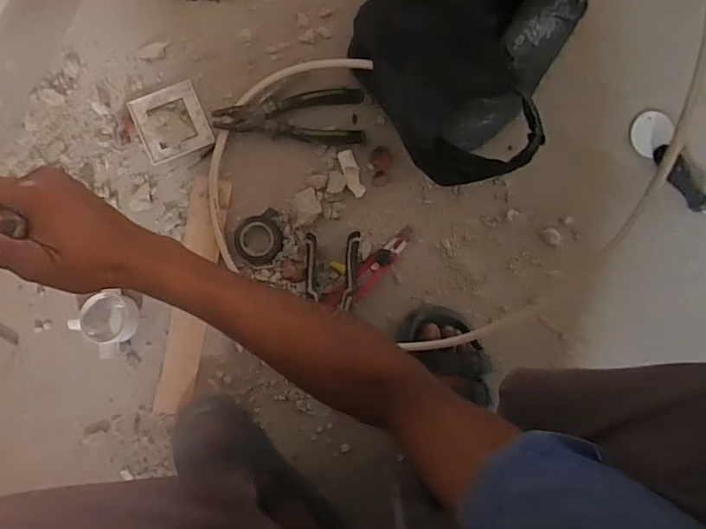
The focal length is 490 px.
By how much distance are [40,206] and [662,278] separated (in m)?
0.82

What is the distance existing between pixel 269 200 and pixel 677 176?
1.798 ft

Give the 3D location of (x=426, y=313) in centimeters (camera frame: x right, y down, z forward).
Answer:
(9.7, 6.5, 64.7)

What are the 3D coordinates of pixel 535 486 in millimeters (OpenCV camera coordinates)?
(107, 129, 284)

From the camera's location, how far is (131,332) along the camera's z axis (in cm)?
62.5

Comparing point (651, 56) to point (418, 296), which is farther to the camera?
point (418, 296)

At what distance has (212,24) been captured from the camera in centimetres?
63.3

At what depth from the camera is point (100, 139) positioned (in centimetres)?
63.0

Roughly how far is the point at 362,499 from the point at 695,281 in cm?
56.6

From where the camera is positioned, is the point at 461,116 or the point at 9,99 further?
the point at 9,99

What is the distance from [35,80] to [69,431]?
452 mm

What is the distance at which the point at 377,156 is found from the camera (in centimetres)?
64.7

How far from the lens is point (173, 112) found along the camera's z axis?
0.63 meters

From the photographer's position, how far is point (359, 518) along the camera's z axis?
650 millimetres

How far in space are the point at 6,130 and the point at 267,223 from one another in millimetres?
342

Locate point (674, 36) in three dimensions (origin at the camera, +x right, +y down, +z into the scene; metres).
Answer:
(0.322, -0.228, 0.488)

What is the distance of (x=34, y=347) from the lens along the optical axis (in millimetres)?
634

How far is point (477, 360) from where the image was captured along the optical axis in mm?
626

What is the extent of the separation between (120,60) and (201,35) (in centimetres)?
10.8

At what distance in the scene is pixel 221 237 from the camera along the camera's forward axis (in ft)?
2.08

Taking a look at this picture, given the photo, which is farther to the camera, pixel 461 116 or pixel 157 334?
pixel 157 334
